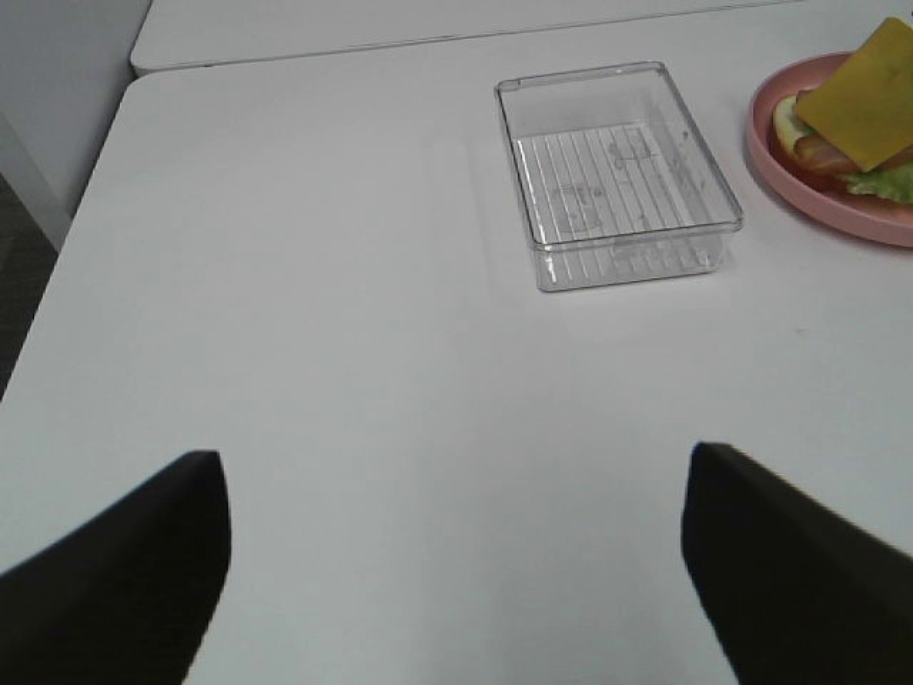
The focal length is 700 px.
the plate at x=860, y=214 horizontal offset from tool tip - 11 inches right
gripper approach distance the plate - 14 inches
